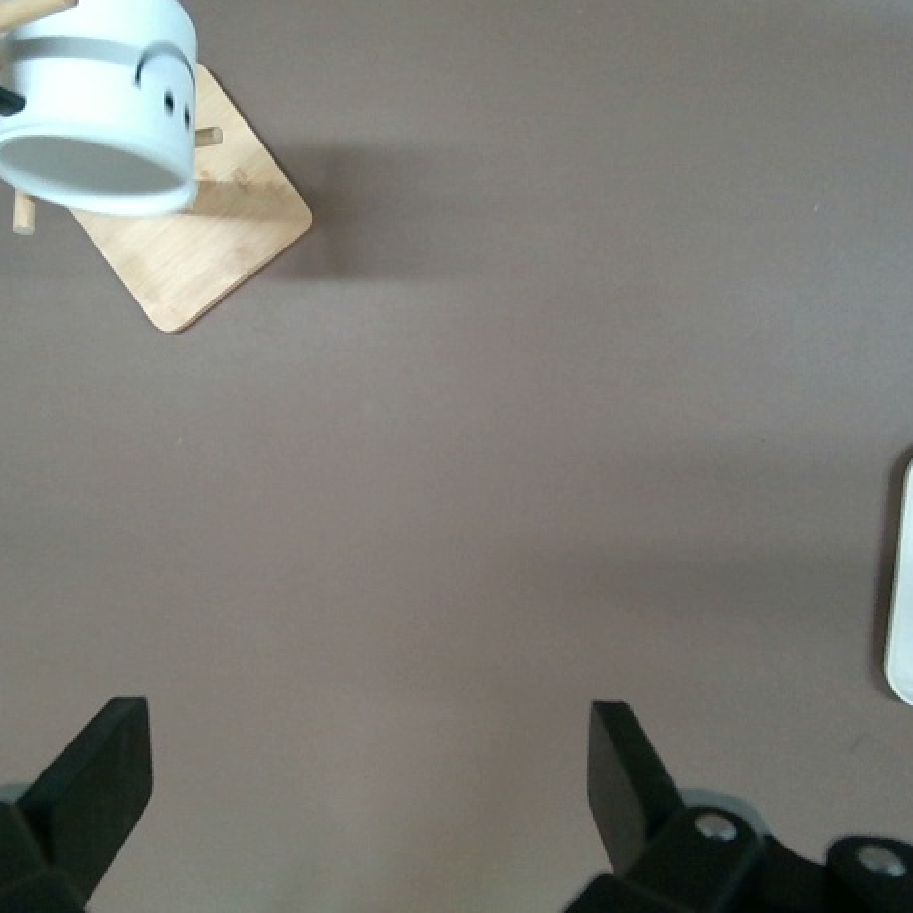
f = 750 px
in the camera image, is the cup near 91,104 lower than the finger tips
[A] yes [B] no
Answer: B
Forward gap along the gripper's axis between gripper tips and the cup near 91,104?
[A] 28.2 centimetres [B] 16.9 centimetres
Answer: B
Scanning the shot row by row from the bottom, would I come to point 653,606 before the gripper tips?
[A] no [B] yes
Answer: A
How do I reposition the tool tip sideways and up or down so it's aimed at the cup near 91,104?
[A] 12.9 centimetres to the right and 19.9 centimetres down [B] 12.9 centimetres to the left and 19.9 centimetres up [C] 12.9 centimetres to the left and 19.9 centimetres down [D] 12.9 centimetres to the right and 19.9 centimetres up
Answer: B
